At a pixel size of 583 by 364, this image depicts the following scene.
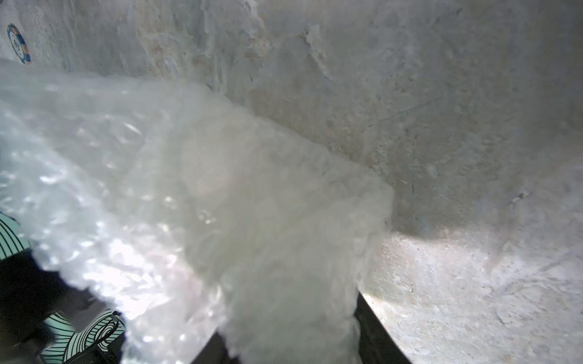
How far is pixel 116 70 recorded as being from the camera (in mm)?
179

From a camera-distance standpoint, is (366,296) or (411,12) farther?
(366,296)

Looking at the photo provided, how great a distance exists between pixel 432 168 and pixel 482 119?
0.024m

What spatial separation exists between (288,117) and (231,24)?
0.059m

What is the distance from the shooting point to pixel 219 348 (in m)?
0.063

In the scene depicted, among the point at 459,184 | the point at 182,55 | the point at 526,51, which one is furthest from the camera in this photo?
the point at 182,55

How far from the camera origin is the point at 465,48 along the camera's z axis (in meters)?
0.076

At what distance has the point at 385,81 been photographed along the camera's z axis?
9.1 centimetres

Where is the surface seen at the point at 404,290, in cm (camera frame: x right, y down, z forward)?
(6.4, 6.0, 12.0)

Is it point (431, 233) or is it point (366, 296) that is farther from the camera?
point (366, 296)

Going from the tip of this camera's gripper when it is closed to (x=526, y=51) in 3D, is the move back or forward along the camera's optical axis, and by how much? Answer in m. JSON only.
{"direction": "back", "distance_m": 0.026}

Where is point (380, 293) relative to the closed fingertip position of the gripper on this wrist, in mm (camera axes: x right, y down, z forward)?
(52, 15, 33)

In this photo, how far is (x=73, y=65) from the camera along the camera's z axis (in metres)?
0.214

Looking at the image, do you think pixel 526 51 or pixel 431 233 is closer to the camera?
pixel 526 51

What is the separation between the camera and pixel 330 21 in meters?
0.093

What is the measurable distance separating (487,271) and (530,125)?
63 mm

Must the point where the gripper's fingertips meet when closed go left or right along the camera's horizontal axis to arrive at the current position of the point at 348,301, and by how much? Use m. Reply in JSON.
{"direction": "right", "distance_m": 0.019}

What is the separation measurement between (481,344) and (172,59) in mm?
250

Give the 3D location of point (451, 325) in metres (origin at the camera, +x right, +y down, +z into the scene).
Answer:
(0.087, 0.075, 0.113)

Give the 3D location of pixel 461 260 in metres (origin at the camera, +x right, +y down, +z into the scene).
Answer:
(0.082, 0.037, 0.100)

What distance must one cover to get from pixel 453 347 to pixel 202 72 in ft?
0.717

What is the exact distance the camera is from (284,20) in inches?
4.02

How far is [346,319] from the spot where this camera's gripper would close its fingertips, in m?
0.030

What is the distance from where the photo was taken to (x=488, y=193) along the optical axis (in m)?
0.087

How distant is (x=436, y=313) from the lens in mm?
115

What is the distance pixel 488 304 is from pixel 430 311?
2.7 centimetres

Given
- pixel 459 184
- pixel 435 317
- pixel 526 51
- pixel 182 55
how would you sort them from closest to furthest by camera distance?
pixel 526 51
pixel 459 184
pixel 435 317
pixel 182 55
